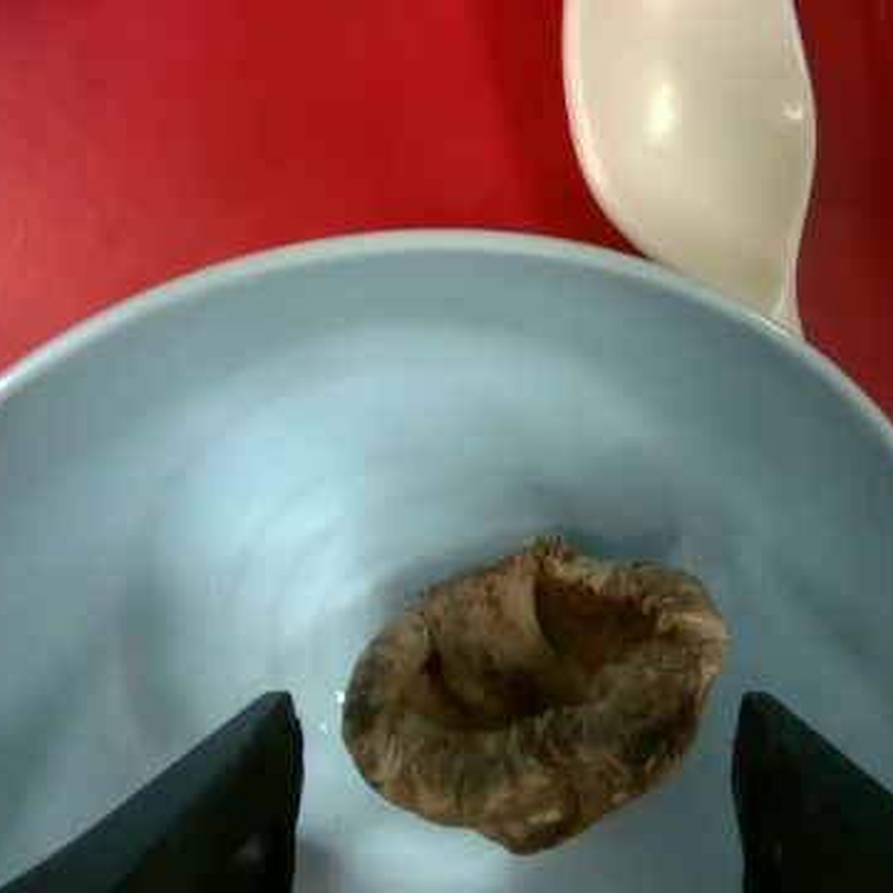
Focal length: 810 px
fingertips to the light blue bowl at column 370, row 405 along approach axis (metres) ... 0.03
offset from gripper axis to the light blue bowl at column 370, row 405 (metres) ... left by 0.02, up by 0.03
